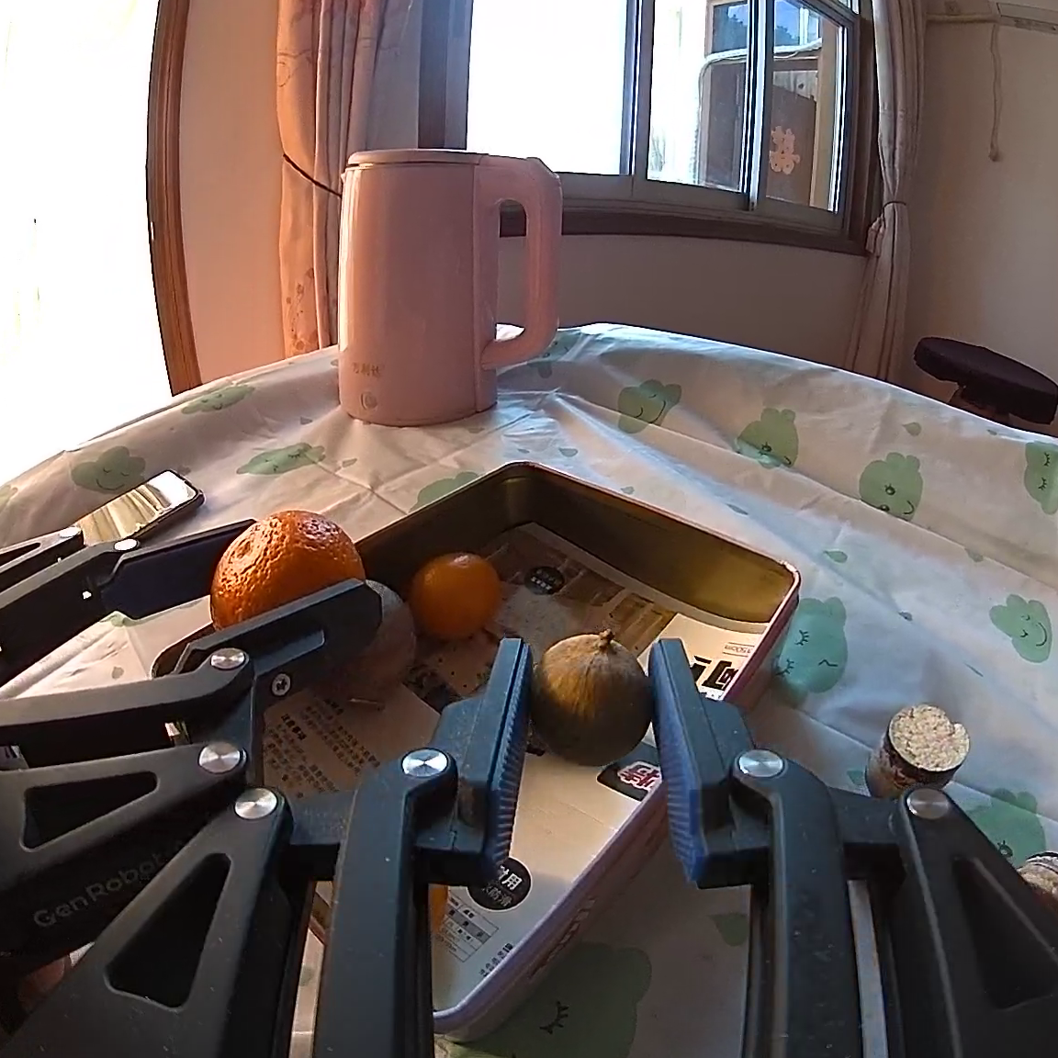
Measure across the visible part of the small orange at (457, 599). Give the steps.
True size: about 3.5 cm
Edge pixels: (442, 556), (471, 637)
Size in the image = sqrt((471 - 442)^2 + (637 - 556)^2) = 86 px
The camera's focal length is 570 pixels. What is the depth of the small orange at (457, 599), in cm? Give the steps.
Distance from the camera = focal length * true size / size in the image = 570 * 3.5 / 86 = 23.2 cm
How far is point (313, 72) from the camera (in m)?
0.661
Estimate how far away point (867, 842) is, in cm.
6.2
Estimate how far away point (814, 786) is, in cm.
7.1
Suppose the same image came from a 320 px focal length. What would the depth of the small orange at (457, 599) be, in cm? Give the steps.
Distance from the camera = focal length * true size / size in the image = 320 * 3.5 / 86 = 13.0 cm
